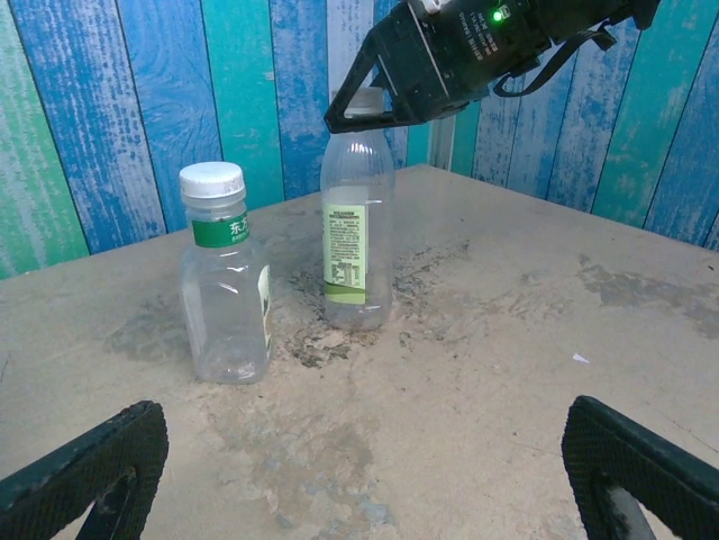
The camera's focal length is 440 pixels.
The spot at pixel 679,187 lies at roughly 62.0 cm from the camera.
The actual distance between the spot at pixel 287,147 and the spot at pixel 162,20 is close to 22.9 cm.
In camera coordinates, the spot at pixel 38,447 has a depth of 28.6 cm.
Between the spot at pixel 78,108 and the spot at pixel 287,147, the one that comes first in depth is the spot at pixel 78,108.
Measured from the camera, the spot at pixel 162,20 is 49.9 cm away.
